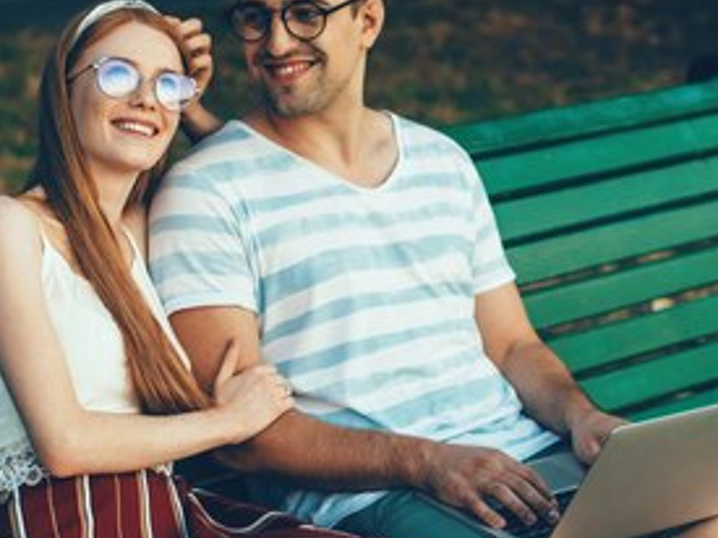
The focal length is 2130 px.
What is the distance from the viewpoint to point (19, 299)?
11.2 ft

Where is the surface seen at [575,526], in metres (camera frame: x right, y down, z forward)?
(0.35, 0.41, 3.41)

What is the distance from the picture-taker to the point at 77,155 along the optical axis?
3.61m

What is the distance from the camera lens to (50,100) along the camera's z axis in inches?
143

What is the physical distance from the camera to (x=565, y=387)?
162 inches

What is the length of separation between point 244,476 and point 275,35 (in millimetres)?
850

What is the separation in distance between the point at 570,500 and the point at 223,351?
0.66m

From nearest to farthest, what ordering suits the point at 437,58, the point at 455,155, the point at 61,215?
the point at 61,215 < the point at 455,155 < the point at 437,58

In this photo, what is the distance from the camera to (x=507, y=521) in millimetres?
3657

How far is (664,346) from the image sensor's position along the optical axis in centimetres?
488

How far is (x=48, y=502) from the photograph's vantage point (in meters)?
3.44

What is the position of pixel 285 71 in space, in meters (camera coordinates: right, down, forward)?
(-0.14, -0.37, 3.95)

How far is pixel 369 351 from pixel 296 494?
0.30 m

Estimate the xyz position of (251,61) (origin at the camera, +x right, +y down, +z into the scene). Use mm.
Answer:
(-202, -392, 4022)

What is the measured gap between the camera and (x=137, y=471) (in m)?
3.55

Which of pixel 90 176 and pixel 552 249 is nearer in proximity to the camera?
pixel 90 176

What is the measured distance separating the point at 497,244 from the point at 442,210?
22 cm

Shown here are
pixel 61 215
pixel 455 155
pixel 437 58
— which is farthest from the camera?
pixel 437 58

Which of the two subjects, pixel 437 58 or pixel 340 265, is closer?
pixel 340 265

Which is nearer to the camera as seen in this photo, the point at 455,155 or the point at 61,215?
the point at 61,215

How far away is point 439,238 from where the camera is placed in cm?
408

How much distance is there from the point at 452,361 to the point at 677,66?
235 inches

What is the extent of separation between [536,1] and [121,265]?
25.3 feet
